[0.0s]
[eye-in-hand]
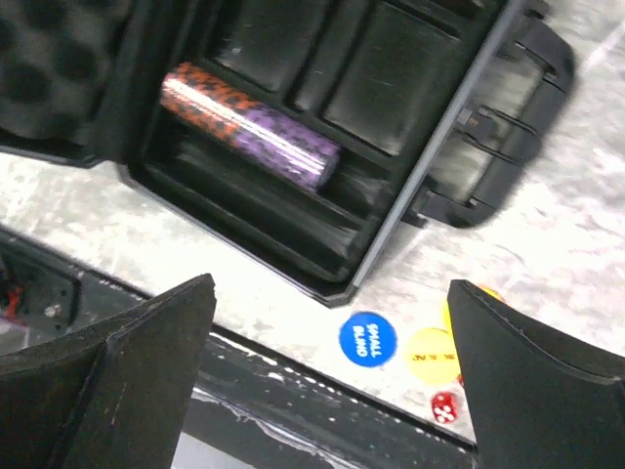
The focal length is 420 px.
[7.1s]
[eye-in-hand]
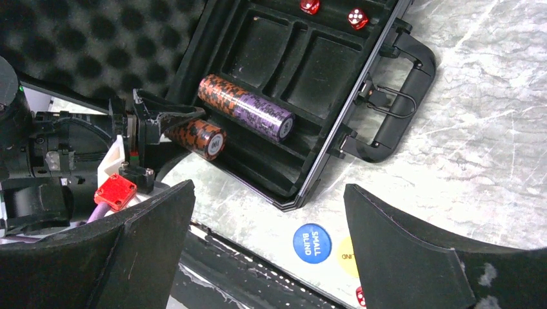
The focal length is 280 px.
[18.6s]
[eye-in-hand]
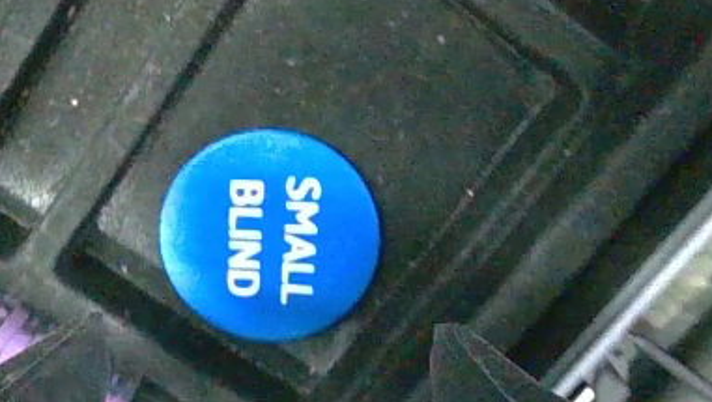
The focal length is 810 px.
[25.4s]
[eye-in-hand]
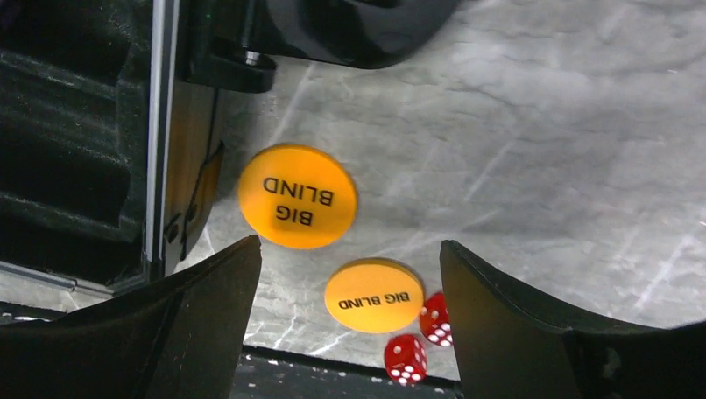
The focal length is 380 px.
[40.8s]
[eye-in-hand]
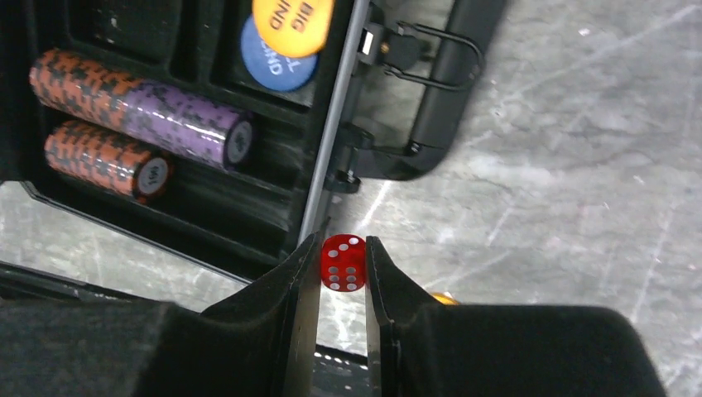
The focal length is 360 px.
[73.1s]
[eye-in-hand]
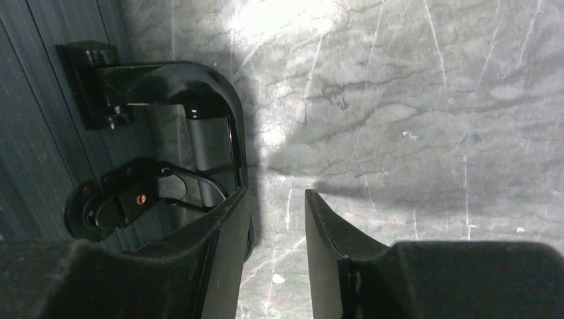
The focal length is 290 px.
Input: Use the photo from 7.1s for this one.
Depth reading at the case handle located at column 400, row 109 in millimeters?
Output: about 301 millimeters
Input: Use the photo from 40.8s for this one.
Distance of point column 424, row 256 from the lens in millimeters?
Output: about 250 millimeters
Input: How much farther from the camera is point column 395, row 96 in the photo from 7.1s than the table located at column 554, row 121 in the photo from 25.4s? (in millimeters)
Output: 174 millimeters
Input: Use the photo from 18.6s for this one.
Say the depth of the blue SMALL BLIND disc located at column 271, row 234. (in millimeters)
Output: about 180 millimeters
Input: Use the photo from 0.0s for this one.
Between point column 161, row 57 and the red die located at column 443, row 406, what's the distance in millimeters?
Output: about 343 millimeters
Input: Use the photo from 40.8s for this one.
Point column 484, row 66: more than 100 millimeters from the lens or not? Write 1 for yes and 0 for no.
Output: 1
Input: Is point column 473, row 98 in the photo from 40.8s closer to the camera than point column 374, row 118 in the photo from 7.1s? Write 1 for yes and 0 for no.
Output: 1
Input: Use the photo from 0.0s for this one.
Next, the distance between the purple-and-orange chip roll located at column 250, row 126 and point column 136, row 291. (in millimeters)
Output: about 220 millimeters
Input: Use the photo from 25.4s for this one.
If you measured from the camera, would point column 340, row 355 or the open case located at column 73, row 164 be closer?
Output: the open case located at column 73, row 164
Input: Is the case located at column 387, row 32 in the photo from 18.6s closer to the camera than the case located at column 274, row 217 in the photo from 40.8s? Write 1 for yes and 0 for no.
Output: 1
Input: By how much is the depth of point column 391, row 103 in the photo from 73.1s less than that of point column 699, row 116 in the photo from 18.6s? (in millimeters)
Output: 24 millimeters
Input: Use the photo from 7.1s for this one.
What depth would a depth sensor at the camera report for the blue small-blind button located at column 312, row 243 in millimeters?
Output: about 350 millimeters
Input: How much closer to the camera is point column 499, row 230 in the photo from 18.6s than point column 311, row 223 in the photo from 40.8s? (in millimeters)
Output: 35 millimeters
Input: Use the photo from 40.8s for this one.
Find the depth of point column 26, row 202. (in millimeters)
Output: about 330 millimeters
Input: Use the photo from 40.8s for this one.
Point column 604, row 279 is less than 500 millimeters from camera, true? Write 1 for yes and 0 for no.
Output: 1
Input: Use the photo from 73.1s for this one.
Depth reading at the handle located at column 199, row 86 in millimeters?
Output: about 129 millimeters
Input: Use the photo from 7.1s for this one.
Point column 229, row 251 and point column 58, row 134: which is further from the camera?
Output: point column 229, row 251
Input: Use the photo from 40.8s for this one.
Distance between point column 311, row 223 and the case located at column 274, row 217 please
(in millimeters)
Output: about 57 millimeters
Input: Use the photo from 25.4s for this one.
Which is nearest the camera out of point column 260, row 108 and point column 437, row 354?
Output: point column 260, row 108
